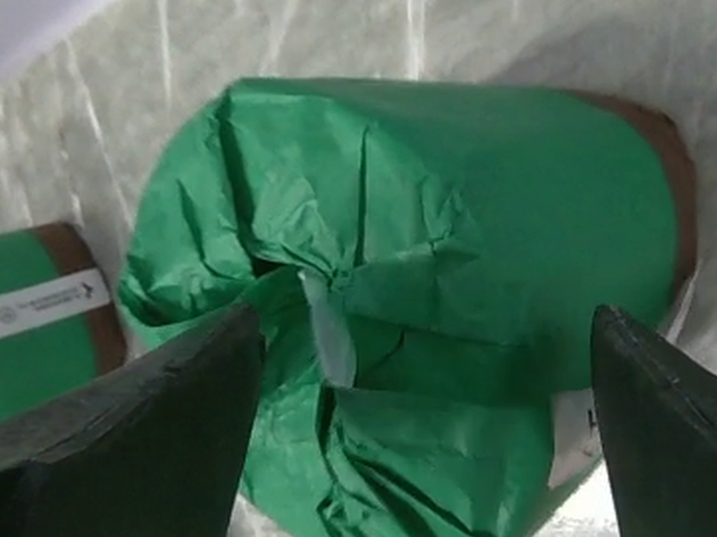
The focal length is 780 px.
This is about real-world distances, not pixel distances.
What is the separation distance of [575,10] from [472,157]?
4.21 inches

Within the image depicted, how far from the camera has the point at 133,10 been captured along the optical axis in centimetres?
38.0

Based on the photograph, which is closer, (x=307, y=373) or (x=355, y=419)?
(x=355, y=419)

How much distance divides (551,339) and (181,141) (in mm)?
95

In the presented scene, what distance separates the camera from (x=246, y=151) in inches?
6.60

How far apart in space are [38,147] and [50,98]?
0.113 feet

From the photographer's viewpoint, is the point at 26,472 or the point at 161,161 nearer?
the point at 26,472

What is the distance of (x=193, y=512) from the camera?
0.115 meters

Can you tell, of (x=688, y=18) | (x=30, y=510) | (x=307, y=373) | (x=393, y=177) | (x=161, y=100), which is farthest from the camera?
(x=161, y=100)

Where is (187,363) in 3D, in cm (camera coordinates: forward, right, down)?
(11.4, -2.4, 1.3)

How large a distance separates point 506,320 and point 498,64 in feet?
0.443

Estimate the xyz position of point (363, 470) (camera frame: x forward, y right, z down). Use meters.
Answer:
(0.151, 0.001, 0.038)

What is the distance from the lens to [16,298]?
0.402 m

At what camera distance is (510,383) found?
139mm

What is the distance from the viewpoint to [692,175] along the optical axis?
8.28 inches

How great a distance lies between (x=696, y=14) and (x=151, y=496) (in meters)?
0.186

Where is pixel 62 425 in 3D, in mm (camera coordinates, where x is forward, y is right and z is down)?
(93, -33, 17)

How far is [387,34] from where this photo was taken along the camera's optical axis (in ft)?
0.915

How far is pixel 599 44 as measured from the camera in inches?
8.86

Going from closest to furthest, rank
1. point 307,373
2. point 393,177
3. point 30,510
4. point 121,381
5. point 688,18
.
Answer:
point 30,510
point 121,381
point 393,177
point 307,373
point 688,18

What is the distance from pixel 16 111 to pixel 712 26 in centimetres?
40.3

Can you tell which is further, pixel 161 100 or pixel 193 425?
pixel 161 100

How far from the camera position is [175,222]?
18.1 cm
